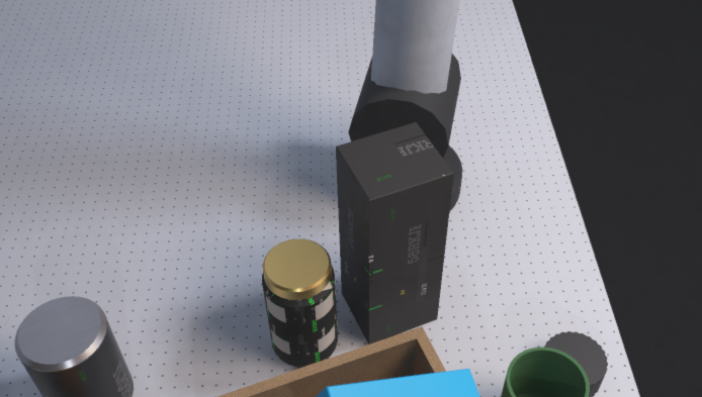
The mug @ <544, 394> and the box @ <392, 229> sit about 9 in from each other.
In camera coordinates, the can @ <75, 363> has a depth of 25 in.
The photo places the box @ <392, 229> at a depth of 26 in.
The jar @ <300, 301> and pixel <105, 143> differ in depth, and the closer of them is the jar @ <300, 301>.
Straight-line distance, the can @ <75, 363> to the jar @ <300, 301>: 7 in.
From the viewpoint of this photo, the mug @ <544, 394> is 28 in away.
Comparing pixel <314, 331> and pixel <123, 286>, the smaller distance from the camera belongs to pixel <314, 331>.
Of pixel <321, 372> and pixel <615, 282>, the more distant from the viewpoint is pixel <615, 282>.
